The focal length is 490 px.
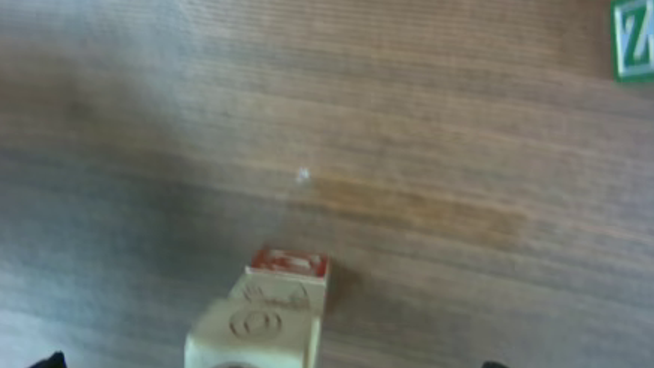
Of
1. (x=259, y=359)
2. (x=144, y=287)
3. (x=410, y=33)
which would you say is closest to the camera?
(x=259, y=359)

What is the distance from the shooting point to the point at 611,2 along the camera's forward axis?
0.184 metres

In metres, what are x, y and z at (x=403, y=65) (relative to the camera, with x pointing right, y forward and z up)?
(0.028, 0.192, 0.045)

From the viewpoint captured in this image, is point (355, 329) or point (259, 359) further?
point (355, 329)

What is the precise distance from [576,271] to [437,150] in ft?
0.237

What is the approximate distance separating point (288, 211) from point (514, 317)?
10.2 centimetres

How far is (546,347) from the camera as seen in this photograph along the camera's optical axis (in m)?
0.205

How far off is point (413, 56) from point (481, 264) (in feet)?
0.283

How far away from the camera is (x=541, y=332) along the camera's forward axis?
0.204 meters

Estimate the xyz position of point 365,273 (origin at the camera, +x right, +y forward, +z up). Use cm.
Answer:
(1.6, 20.5, -3.8)

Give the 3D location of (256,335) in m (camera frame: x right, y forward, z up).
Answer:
(-0.018, 0.123, -0.039)

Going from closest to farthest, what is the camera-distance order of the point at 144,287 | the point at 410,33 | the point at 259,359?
the point at 259,359 < the point at 410,33 < the point at 144,287

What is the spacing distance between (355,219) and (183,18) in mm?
108

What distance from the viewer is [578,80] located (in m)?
0.189

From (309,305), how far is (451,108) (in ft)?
0.309

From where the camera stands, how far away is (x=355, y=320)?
0.685 feet

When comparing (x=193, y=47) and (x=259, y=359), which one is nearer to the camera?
(x=259, y=359)

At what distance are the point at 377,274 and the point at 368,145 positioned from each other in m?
0.054

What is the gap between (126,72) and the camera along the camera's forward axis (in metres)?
0.199

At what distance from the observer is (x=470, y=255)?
0.660 ft

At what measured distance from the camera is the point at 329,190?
20.1 cm

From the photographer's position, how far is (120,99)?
20.1 cm

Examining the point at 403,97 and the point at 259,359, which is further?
the point at 403,97
